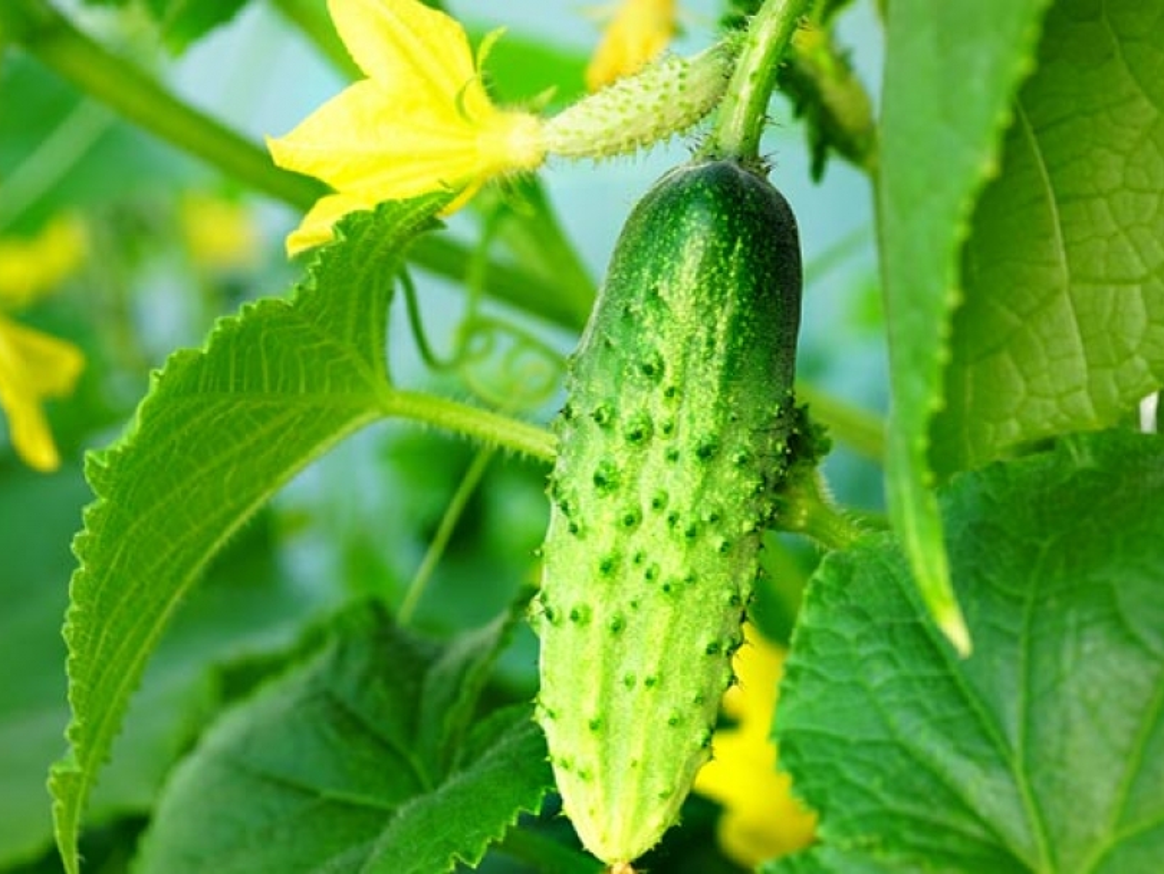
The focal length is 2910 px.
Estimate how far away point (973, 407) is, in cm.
30.9
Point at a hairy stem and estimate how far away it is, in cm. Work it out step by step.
Position in the image: (473, 423)
Edge pixels: (385, 397), (556, 447)
Span in the image = √((556 − 385)² + (447 − 397)²) = 178 px
True span ≈ 2.2 cm
Distance = focal length × true span / span in the image = 2910 × 2.2 / 178 = 36.0 cm
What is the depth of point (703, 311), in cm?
31.5
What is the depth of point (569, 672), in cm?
31.3
